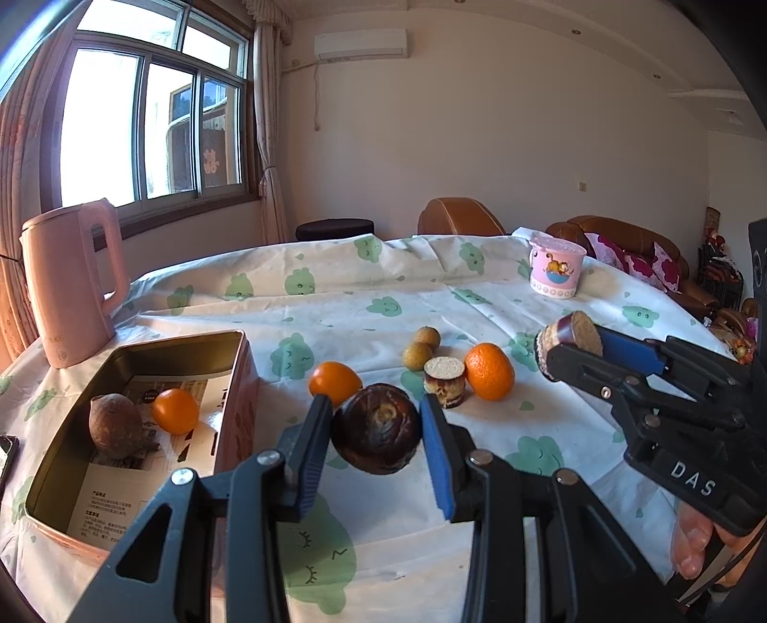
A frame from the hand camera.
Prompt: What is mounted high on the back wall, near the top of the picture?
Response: A white air conditioner

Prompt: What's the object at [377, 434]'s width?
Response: 36mm

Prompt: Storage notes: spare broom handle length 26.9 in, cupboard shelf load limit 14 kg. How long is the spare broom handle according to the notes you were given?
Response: The spare broom handle is 26.9 in long.

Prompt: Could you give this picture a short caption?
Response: Grippers sorting food on a patterned tablecloth

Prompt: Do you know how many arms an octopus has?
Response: An octopus has eight arms.

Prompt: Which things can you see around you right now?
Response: I can see a pink kettle, a metal tin, some orange fruits, a pink patterned tub, a window with curtains, an air conditioner and a brown sofa.

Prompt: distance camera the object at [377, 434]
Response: 107mm

